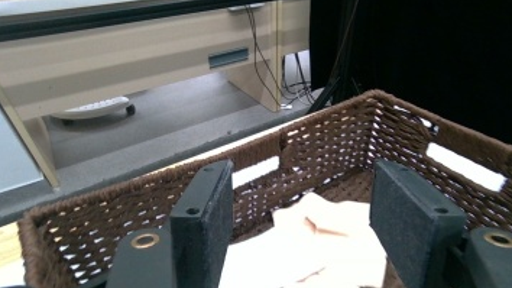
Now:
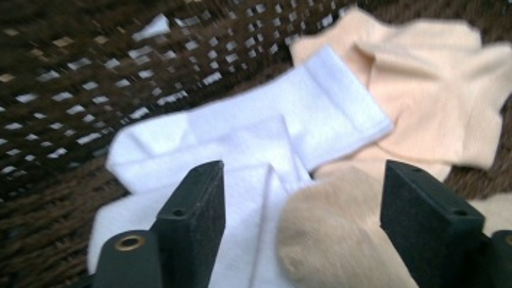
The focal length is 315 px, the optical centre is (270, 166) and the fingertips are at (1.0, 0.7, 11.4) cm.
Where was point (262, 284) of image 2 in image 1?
out of view
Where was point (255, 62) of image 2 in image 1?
[251, 222]
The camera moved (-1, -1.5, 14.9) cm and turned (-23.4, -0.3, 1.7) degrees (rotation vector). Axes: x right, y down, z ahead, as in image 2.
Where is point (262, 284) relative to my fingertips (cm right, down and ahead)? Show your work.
Same point in image 1: out of view, so can't triangulate
Depth: about 13.3 cm
Right of the camera = (x - centre x) * depth / focal length = (262 - 270) * 13.3 / 315 = -0.3 cm
Down from the camera = (y - centre y) * depth / focal length = (284 - 166) * 13.3 / 315 = 5.0 cm
From the fingertips = (right, down, depth) - fingertips = (-0.3, 5.0, 13.3) - (1.0, 0.7, 11.4) = (-1.3, 4.3, 1.9) cm
Is that point where the fingertips would close? no
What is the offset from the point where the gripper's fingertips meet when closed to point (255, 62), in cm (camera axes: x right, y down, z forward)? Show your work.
Same point in image 1: (251, 222)
Lens distortion: small
With the camera's turn undone = (251, 222) rotated by (23.4, 0.3, -1.7) degrees = (252, 92)
Shift in y = 92 - 62 = 30 px
Pixels from centre = 92 - 166 = -74 px
Depth = (focal length * move down - pixels from centre * move ahead) / shift = (315 * (-1.5) - (-74) * 14.9) / 30 = (-472.5 - (-1102.6)) / 30 = 630.1 / 30 = 21.0 cm
Right of the camera = (x - centre x) * depth / focal length = (255 - 270) * 21.0 / 315 = -1.0 cm
Down from the camera = (y - centre y) * depth / focal length = (62 - 166) * 21.0 / 315 = -6.9 cm
From the fingertips = (right, down, depth) - fingertips = (-1.0, -6.9, 21.0) - (1.0, 0.7, 11.4) = (-2.0, -7.6, 9.6) cm
Is that point where the fingertips would close? no
